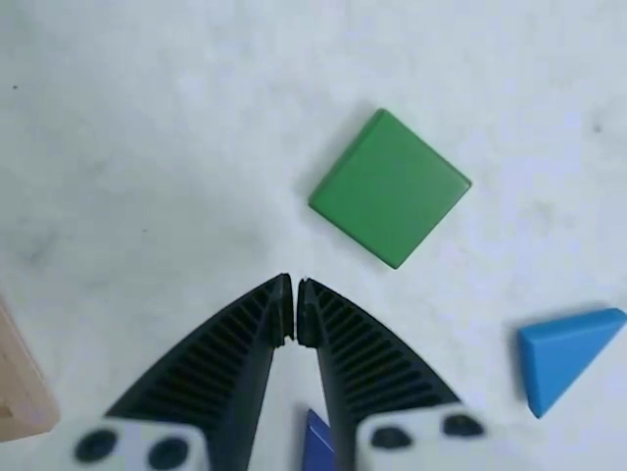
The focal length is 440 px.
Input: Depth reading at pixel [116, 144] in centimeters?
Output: About 14.2 cm.
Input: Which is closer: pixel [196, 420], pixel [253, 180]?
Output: Pixel [196, 420].
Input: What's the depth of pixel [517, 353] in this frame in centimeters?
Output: About 16.1 cm.
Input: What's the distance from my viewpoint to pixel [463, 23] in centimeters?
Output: About 13.0 cm.
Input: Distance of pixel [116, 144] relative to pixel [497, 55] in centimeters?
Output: About 12.0 cm.
